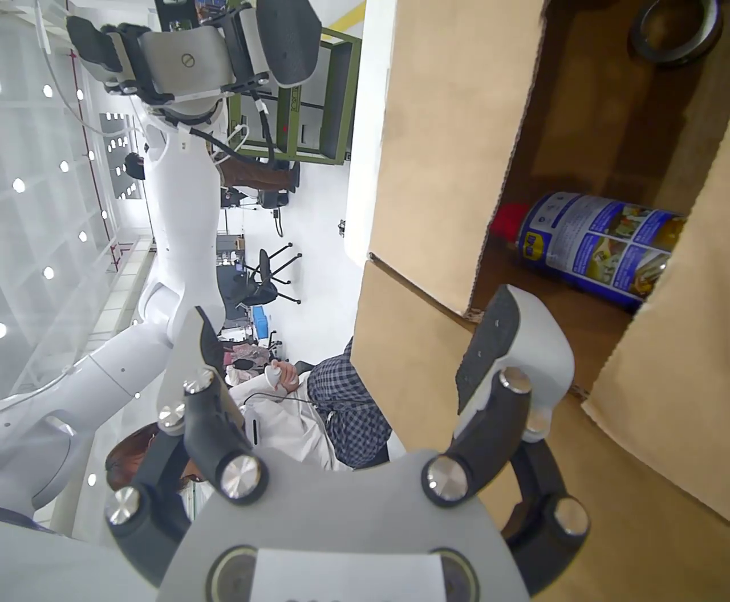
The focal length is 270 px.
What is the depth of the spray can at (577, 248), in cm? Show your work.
Physical size ≈ 6.0 cm
Edges: (564, 280), (599, 197)
Apparent size = √((599 − 564)² + (280 − 197)²) = 90 px
Depth = focal length × physical size ÷ apparent size = 270 × 6.0 ÷ 90 = 18.0 cm
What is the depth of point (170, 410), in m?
0.079
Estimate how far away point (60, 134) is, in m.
4.086
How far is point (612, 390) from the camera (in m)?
0.091
